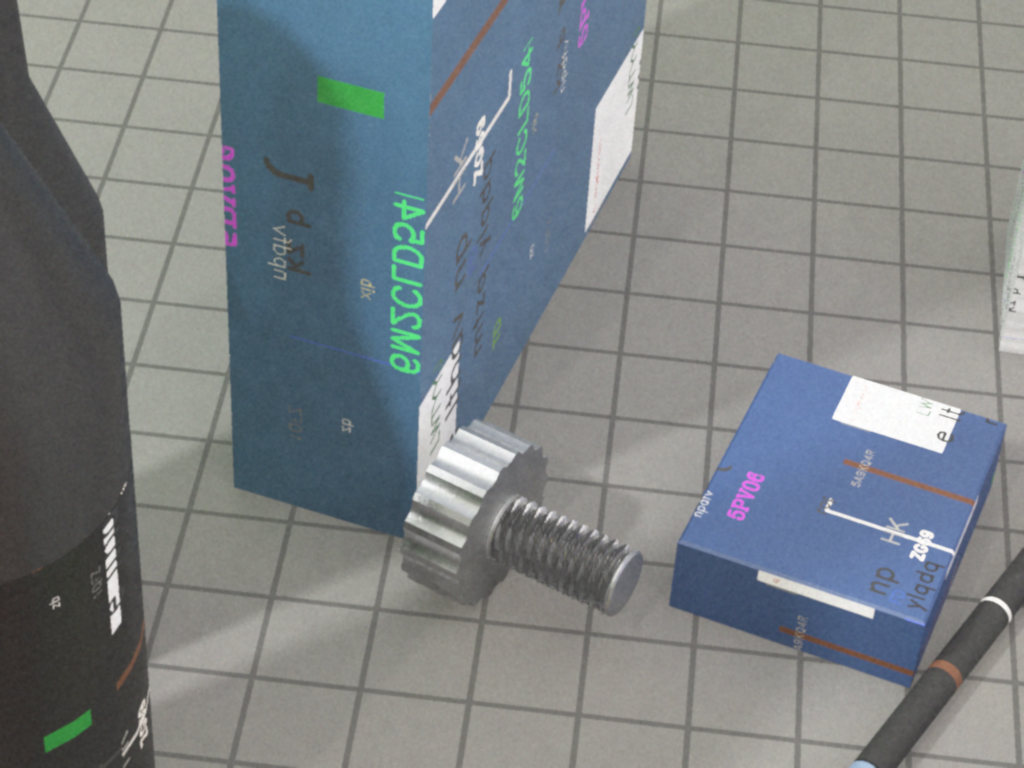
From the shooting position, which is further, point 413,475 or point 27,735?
point 413,475

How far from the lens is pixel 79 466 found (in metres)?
0.478

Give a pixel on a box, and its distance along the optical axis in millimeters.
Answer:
(838, 518), 680 millimeters

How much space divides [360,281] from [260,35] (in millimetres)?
74

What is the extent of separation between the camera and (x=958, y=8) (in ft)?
3.010

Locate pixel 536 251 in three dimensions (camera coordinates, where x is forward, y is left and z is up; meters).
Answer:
(0.746, -0.007, 0.040)

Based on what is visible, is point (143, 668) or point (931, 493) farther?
point (931, 493)

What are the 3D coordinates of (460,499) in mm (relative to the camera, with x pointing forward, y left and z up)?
(657, 14, -30)

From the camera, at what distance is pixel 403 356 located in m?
0.657

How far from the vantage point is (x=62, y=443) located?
0.470 meters

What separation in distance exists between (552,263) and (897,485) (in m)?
0.140

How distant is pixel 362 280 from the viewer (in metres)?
0.644

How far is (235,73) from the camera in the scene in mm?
615

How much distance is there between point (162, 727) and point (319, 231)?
0.445ft

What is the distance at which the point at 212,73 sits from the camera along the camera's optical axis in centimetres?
86.4

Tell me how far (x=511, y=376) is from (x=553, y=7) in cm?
12.4

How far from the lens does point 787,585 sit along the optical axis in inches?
26.18

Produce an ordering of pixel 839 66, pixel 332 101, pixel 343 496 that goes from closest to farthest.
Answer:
pixel 332 101 < pixel 343 496 < pixel 839 66
